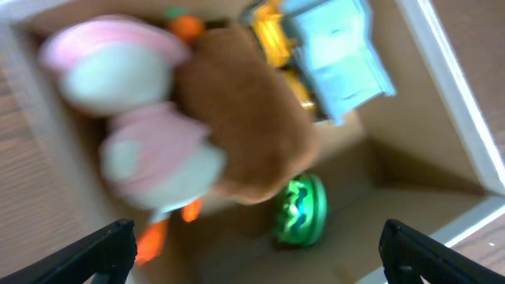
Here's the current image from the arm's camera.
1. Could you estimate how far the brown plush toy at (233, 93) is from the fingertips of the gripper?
7.1 centimetres.
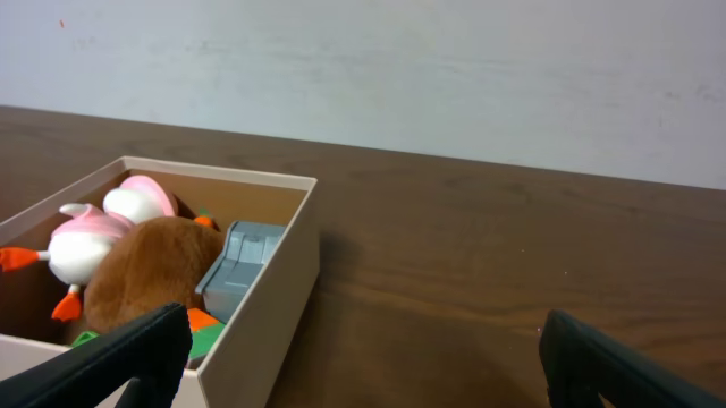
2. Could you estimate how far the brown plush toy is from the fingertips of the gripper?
19.9 centimetres.
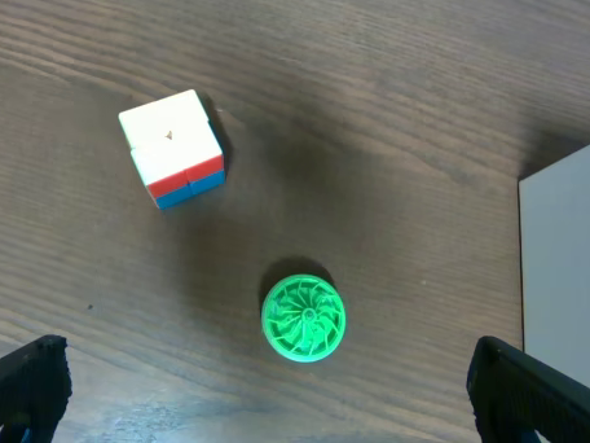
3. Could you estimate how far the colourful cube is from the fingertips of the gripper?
18.4 centimetres.
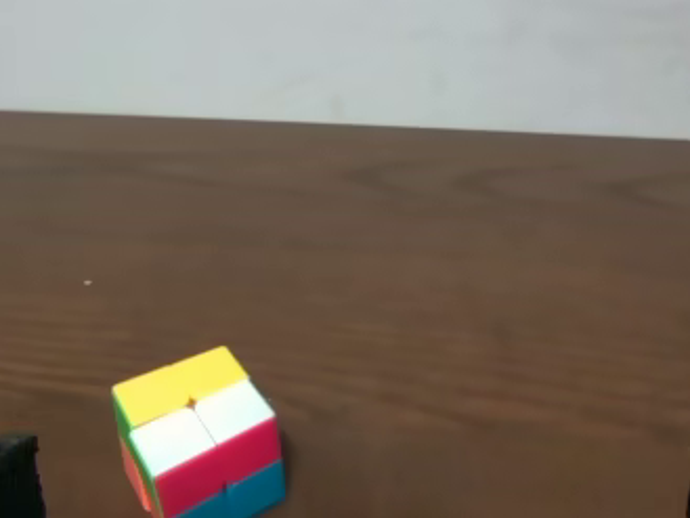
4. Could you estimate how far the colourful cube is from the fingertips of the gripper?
16.1 centimetres.
